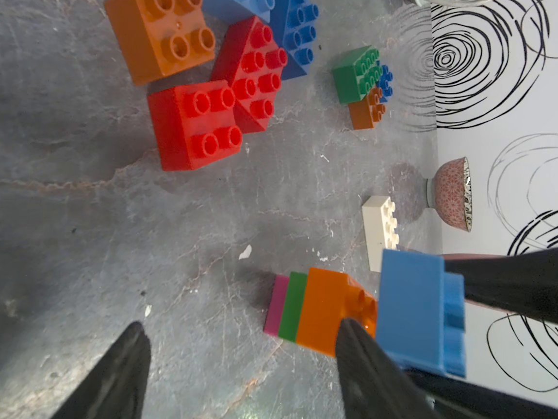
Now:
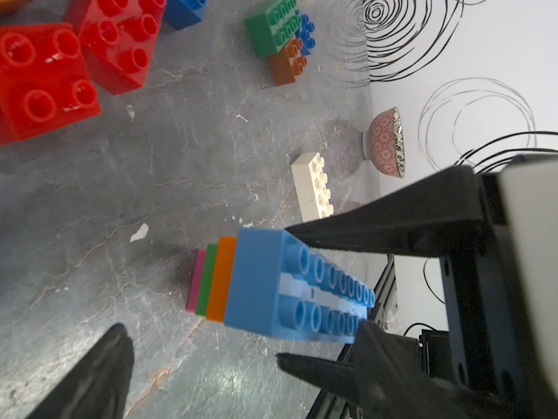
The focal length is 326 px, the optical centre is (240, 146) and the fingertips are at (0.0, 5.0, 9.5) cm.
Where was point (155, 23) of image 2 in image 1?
[279, 79]
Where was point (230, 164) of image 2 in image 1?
[313, 200]
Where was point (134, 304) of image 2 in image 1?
[237, 314]
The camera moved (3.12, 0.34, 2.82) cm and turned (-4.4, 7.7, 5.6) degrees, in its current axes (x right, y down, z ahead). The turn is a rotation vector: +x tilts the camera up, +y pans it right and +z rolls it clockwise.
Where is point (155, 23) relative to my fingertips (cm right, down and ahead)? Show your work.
Same point in image 1: (279, 79)
Lens distortion: small
Corrected for the turn = (279, 79) rotated by (4.4, -7.7, -5.6) degrees = (227, 51)
Shift in x = 227 − 155 = 72 px
Pixels from centre = 227 − 240 = -13 px
Depth = (focal length × move right − pixels from centre × move ahead) ÷ shift = (326 × 3.12 − (-13) × 2.82) ÷ 72 = (1017.12 − (-36.66)) ÷ 72 = 1053.78 ÷ 72 = 14.6 cm
Right of the camera ≈ -3.9 cm
Down from the camera ≈ -5.2 cm
Offset = (right, down, depth) − fingertips = (-3.9, -5.2, 14.6) − (0.0, 5.0, 9.5) = (-3.9, -10.2, 5.1) cm
Is that point where the fingertips would close? no
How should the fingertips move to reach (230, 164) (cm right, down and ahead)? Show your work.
Same point in image 1: (313, 200)
Lens distortion: small
Corrected for the turn = (313, 200) rotated by (4.4, -7.7, -5.6) degrees = (271, 169)
Shift in x = 271 − 230 = 41 px
Pixels from centre = 271 − 240 = 31 px
Depth = (focal length × move right − pixels from centre × move ahead) ÷ shift = (326 × 3.12 − 31 × 2.82) ÷ 41 = (1017.12 − 87.42) ÷ 41 = 929.7 ÷ 41 = 22.7 cm
Right of the camera = (x − centre x) × depth ÷ focal length = (230 − 240) × 22.7 ÷ 326 = -0.7 cm
Down from the camera = (y − centre y) × depth ÷ focal length = (164 − 146) × 22.7 ÷ 326 = 1.3 cm
Offset = (right, down, depth) − fingertips = (-0.7, 1.3, 22.7) − (0.0, 5.0, 9.5) = (-0.7, -3.7, 13.2) cm
Is that point where the fingertips would close? no
